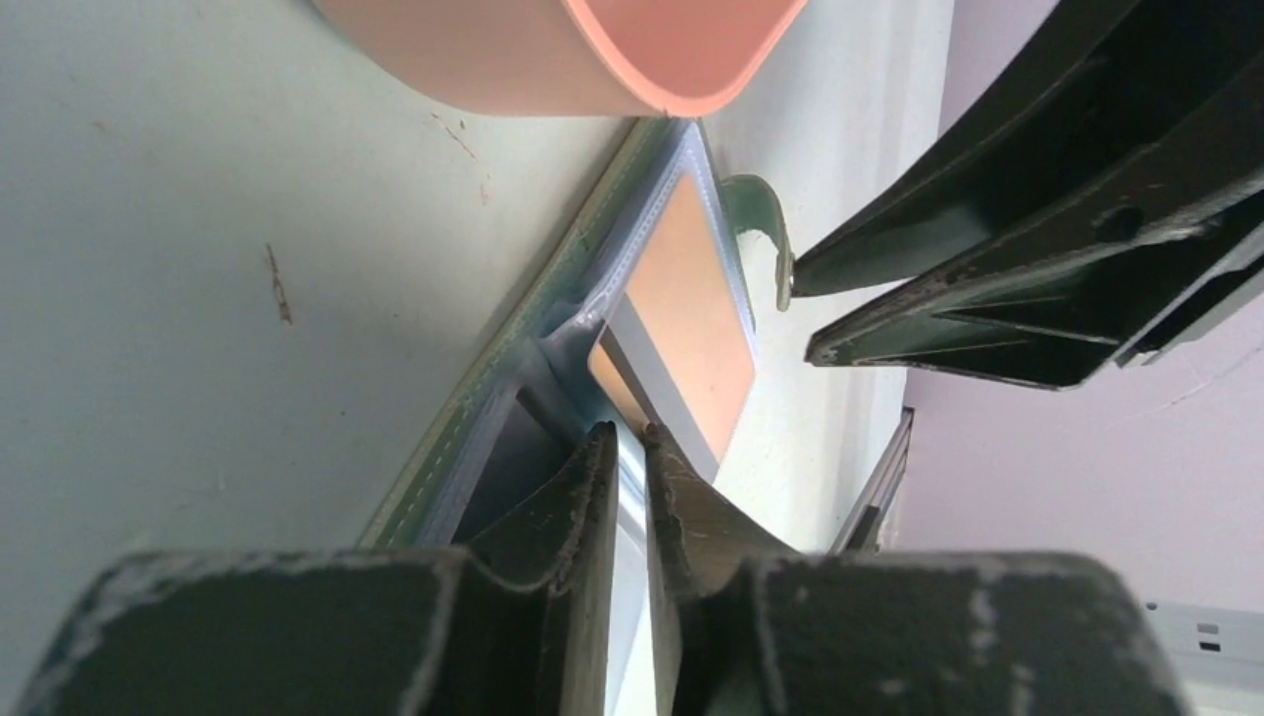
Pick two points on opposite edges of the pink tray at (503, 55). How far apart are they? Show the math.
Real size ≈ 5.5 cm
Opposite edges: (371, 58), (763, 58)
Apparent size = 763 - 371 = 392 px
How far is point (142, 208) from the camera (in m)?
0.07
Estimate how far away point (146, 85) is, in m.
0.07
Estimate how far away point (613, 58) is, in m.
0.07
